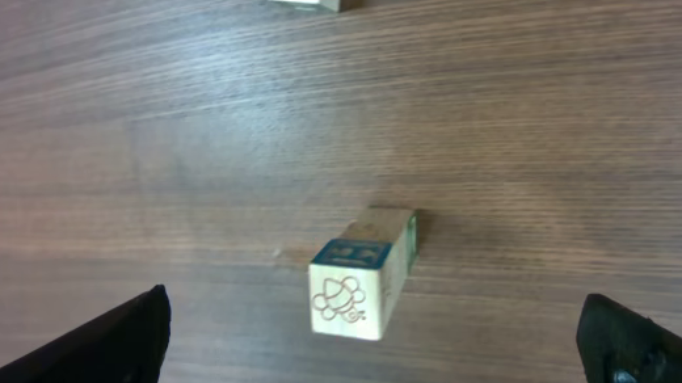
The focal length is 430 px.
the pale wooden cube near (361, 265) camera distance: 17 centimeters.
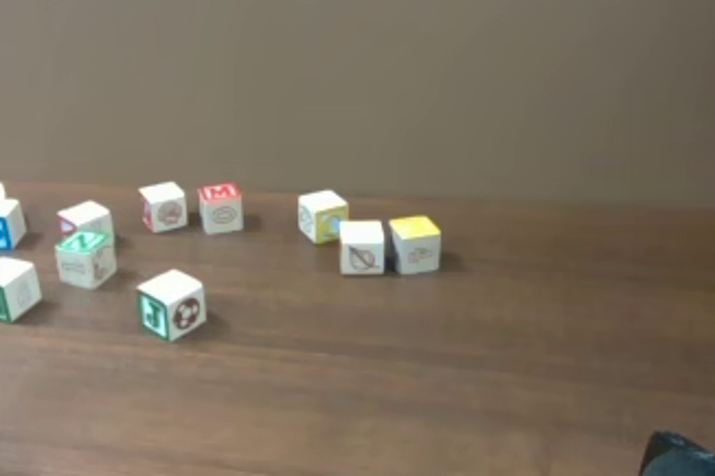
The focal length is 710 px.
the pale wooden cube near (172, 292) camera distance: 44 centimeters.
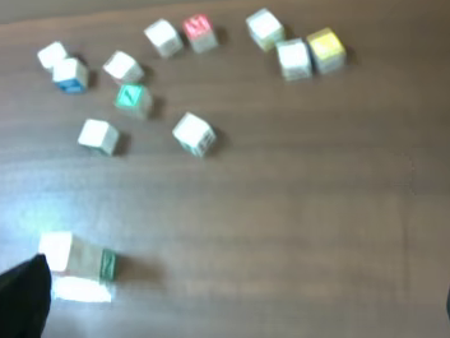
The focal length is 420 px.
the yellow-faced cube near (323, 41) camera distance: 48 centimeters.
